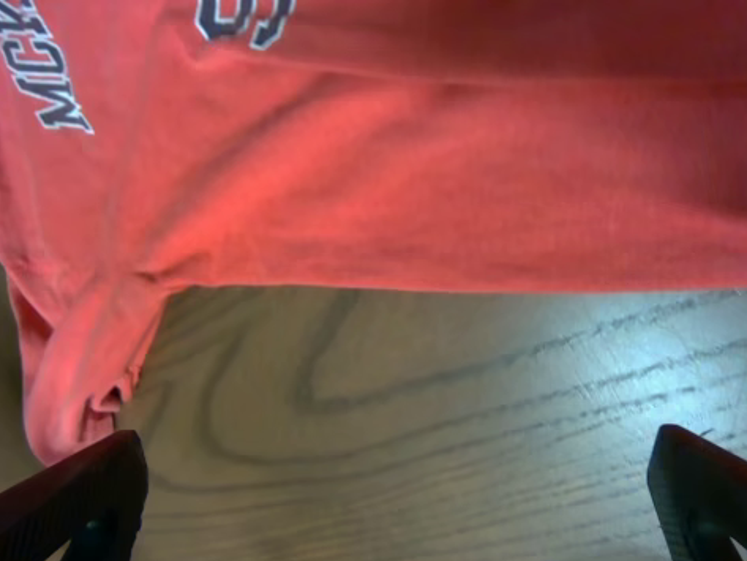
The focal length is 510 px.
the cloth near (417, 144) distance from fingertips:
11.8 centimeters
